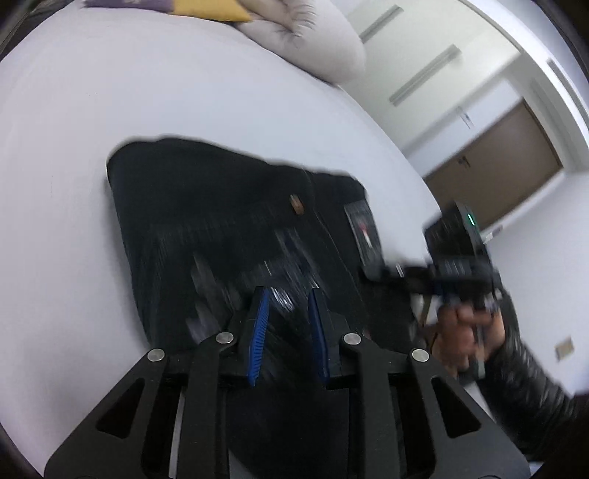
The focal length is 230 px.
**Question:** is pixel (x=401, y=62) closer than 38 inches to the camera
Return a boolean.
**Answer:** False

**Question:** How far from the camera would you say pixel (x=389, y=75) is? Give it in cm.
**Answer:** Maybe 207.9 centimeters.

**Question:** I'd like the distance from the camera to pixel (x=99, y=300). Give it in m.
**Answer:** It's 0.139 meters away.

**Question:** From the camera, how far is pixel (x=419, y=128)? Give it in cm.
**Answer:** Estimated at 225.8 centimeters.

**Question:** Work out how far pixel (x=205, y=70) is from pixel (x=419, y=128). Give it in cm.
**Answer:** roughly 273.8 centimeters

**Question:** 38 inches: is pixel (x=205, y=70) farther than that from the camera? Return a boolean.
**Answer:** False

